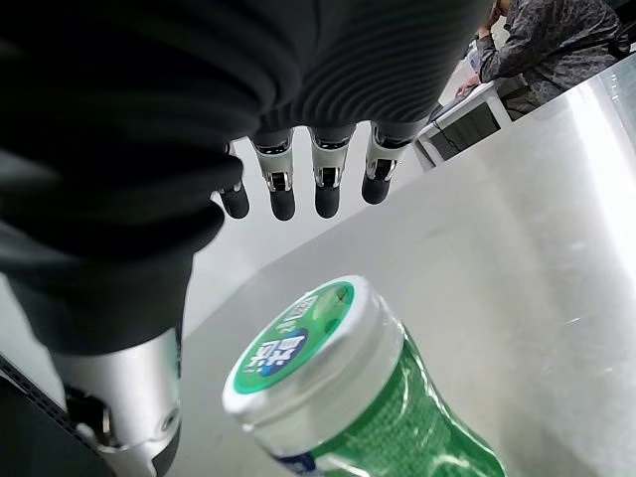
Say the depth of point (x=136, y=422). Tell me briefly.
From where the picture was taken, point (x=136, y=422) is about 7.3cm away.
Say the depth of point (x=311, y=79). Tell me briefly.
From where the picture was taken, point (x=311, y=79) is about 6.9cm away.
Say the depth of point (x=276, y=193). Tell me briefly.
From where the picture was taken, point (x=276, y=193) is about 18.4cm away.
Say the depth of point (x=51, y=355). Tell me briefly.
From where the picture was taken, point (x=51, y=355) is about 6.6cm away.
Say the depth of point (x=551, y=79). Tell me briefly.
From where the picture was taken, point (x=551, y=79) is about 119.6cm away.
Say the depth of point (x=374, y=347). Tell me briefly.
From where the picture was taken, point (x=374, y=347) is about 9.3cm away.
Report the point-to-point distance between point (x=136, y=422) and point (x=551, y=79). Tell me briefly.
A straight line from point (x=136, y=422) to point (x=551, y=79) would be 167.0cm long.
